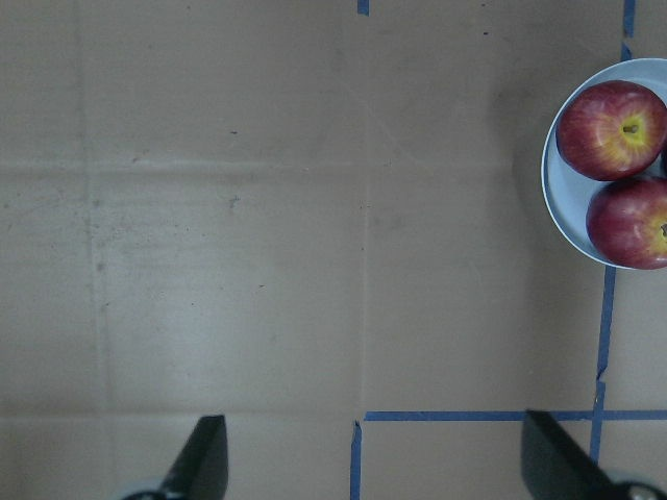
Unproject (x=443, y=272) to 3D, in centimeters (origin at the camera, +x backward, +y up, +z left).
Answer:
(-45.6, -2.4, -9.8)

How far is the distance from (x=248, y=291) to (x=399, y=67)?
247mm

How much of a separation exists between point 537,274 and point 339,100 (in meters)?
0.25

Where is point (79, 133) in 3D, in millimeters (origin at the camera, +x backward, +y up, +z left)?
(-432, 101, 234)

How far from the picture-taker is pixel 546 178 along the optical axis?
0.43 m

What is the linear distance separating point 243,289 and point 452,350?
8.24 inches

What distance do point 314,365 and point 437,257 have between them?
0.16 metres

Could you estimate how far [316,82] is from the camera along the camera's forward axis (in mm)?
430

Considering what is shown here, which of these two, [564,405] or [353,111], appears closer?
[353,111]

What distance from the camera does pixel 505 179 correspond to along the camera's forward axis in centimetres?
44.5

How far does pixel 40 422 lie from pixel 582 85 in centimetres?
59.1

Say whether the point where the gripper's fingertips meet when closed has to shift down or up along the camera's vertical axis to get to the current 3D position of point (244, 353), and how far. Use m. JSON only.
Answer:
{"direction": "down", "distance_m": 0.043}

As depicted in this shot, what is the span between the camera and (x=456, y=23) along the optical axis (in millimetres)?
426

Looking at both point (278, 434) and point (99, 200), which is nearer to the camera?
point (99, 200)

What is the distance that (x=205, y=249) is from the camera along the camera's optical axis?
1.470 feet

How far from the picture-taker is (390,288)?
45.6 cm

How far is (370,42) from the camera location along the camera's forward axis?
1.400 ft

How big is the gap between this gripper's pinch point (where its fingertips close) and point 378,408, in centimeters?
32.9

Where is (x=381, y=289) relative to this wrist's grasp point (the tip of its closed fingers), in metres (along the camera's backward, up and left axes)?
(-0.297, 0.020, -0.029)

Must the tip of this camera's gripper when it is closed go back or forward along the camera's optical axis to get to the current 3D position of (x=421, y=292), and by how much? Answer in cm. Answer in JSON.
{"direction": "forward", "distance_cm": 29.8}

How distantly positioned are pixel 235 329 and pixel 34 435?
22.6 centimetres

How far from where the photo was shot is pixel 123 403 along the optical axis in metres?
0.47

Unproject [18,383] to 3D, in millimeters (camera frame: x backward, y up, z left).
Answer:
(-462, -132, 310)

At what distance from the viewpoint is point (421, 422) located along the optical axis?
47.5 cm

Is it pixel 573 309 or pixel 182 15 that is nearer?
pixel 182 15
